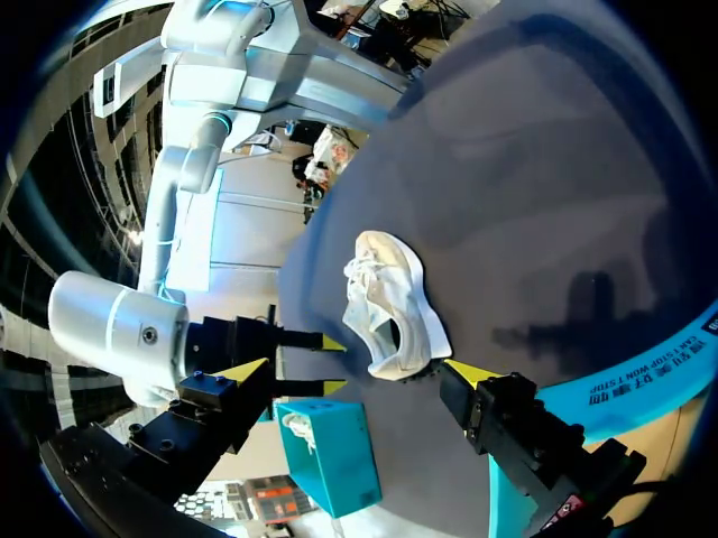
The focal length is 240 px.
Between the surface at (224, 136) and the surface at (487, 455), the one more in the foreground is the surface at (487, 455).
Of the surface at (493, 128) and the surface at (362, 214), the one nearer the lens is the surface at (493, 128).
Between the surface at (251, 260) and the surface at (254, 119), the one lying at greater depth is the surface at (251, 260).
